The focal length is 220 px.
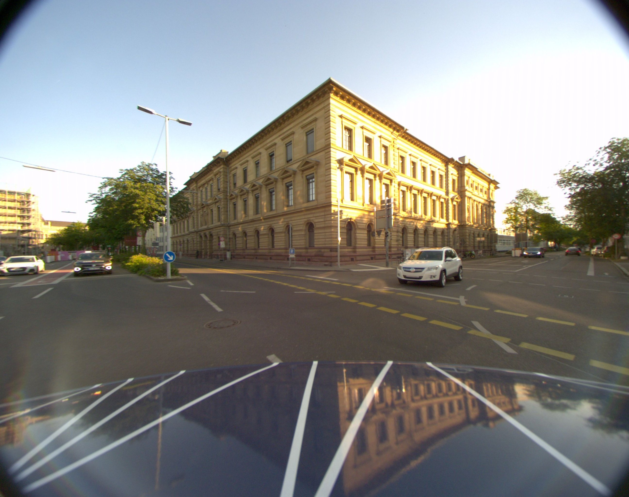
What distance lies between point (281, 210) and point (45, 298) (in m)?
19.8

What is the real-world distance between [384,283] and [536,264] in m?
18.6

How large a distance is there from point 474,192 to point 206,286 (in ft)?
161

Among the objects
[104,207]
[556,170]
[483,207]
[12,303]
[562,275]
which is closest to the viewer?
[12,303]

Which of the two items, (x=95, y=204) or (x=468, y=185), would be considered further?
(x=468, y=185)

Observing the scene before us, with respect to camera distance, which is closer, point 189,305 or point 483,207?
point 189,305

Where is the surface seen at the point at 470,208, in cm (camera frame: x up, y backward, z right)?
(790, -4074, 2860)

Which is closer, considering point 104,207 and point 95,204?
point 104,207

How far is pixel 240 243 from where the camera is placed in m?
33.2

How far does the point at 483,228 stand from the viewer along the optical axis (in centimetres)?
4561

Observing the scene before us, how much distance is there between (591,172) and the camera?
28.3 m

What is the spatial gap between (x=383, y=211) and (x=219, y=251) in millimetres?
27649

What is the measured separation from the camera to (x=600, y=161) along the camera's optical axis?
24970mm

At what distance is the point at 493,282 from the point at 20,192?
10235 centimetres

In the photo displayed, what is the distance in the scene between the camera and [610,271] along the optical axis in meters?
15.0

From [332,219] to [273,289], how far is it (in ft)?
39.6

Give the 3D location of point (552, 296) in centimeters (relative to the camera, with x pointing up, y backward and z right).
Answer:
(-158, -768, 825)

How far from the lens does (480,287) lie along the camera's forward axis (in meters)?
9.33

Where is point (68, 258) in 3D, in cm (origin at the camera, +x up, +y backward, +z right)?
(-153, -4731, -5306)

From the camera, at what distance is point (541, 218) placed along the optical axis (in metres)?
45.5

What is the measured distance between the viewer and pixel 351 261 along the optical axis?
21627 mm

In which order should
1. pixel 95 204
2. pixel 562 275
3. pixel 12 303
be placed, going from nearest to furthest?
1. pixel 12 303
2. pixel 562 275
3. pixel 95 204

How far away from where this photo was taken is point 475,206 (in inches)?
1695
